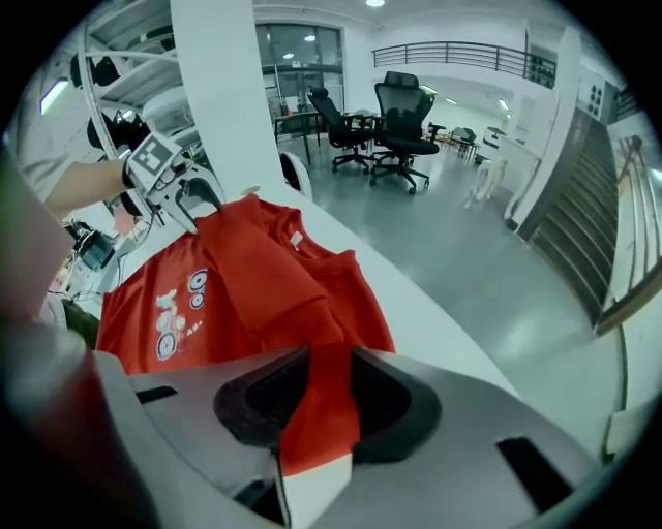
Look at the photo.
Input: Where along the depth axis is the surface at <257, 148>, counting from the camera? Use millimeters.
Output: 464
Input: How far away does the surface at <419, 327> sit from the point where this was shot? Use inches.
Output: 5.6
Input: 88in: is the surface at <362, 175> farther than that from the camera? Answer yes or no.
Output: No.
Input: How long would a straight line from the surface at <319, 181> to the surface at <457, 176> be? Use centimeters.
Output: 205.3
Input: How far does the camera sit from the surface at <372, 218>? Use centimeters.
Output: 115.0
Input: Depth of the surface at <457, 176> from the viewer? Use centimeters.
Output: 173.4
